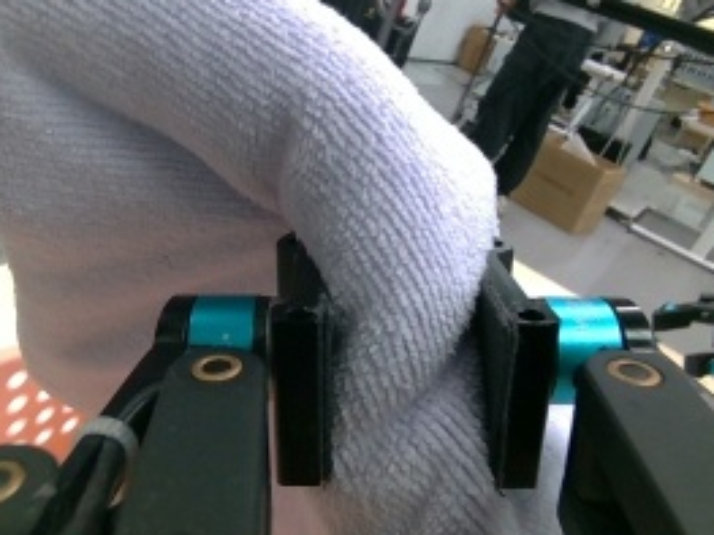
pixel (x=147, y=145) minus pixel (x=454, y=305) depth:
2.6 cm.
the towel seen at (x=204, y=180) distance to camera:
9.7 cm.
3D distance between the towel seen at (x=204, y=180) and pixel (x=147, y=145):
2.2 cm.
